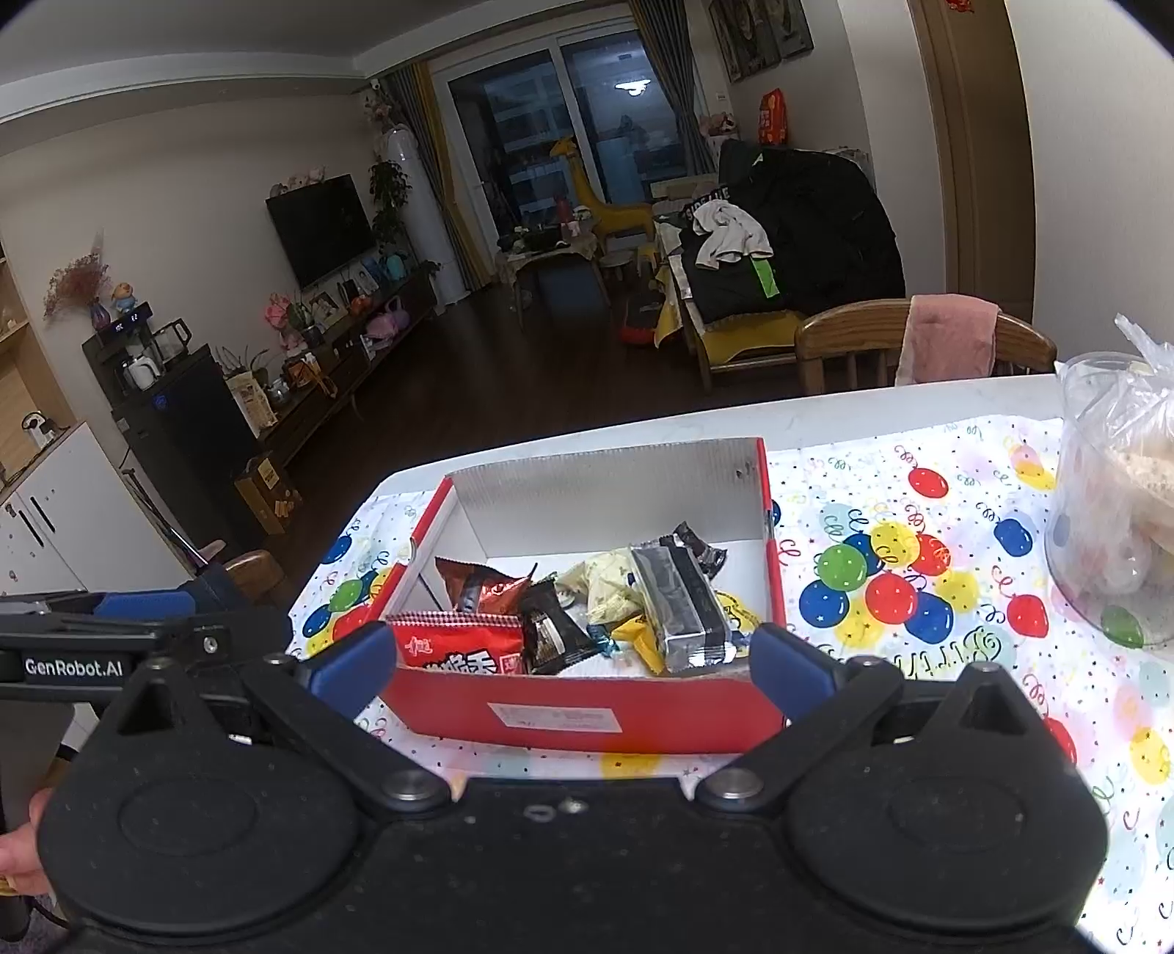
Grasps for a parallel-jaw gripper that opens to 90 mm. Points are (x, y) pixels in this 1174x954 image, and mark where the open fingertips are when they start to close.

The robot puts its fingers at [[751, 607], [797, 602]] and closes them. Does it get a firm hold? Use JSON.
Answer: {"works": true}

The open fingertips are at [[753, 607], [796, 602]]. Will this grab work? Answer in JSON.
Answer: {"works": true}

